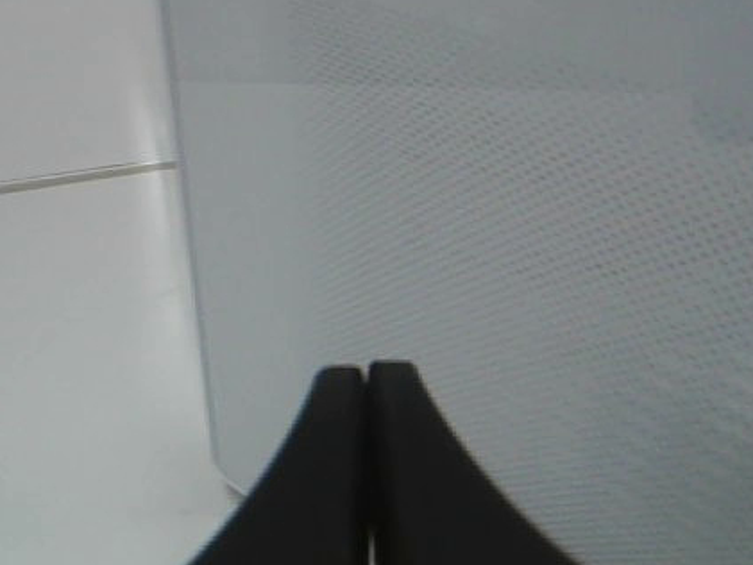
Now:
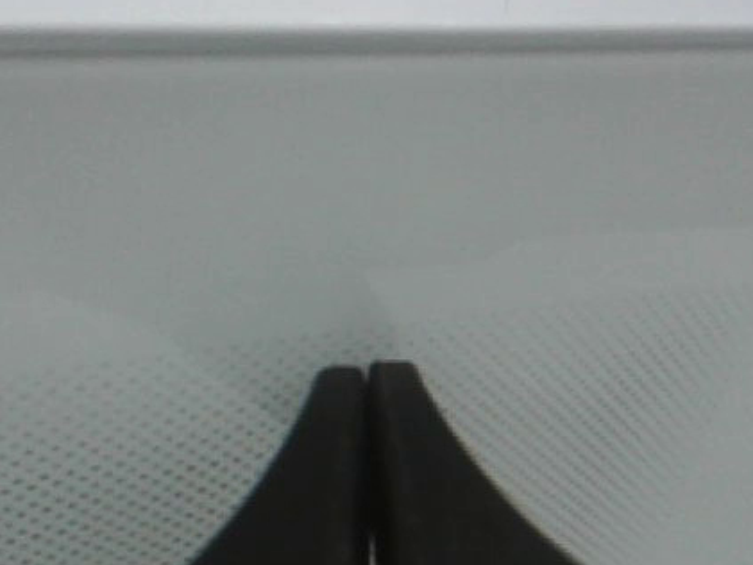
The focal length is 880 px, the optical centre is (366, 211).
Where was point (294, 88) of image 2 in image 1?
out of view
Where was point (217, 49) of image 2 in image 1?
out of view
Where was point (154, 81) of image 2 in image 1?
out of view
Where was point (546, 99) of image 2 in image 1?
out of view
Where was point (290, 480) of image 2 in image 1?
on the gripper
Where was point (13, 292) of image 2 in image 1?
out of view
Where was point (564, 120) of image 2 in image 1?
out of view
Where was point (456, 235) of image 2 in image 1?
out of view
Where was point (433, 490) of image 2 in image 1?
on the gripper
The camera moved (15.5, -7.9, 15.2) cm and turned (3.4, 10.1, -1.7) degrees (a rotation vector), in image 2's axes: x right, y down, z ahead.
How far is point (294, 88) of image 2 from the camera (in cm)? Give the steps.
Same point in image 1: out of view, so can't triangulate
Depth ≈ 10.1 cm
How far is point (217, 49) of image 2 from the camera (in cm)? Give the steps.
Same point in image 1: out of view, so can't triangulate
Depth ≈ 9.6 cm
